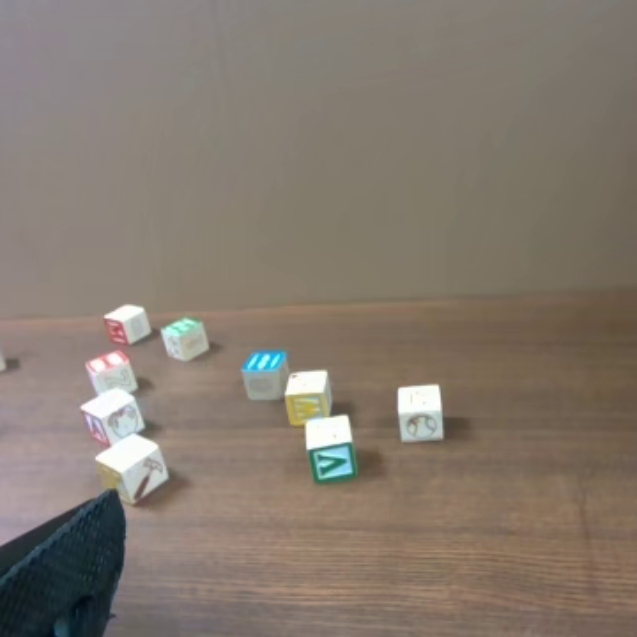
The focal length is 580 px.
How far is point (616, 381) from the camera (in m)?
0.451
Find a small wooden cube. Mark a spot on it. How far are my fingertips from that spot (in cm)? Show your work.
Where the fingertips would meet: at (400, 527), depth ≈ 9.5 cm
Small wooden cube: at (130, 462), depth ≈ 36.8 cm
Forward = object depth - fingertip depth = 36.8 - 9.5 = 27.3 cm
Right of the fingertips ≈ -17.5 cm
Down from the fingertips ≈ 5.9 cm
Total distance = √(forward² + right² + down²) = √(27.3² + (-17.5)² + 5.9²) = 33.0 cm
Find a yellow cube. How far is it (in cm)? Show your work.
Position in the image: (306, 390)
Opposite edges: (285, 400), (329, 396)
Span in pixels = √((329 - 285)² + (400 - 396)²) = 44 px
Actual span ≈ 3.4 cm
Distance from the camera = focal length · actual span / span in pixels = 580 · 3.4 / 44 = 44.8 cm
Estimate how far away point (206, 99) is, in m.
0.559
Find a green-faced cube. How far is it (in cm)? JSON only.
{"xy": [184, 335], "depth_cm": 54.8}
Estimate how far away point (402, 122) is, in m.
0.553
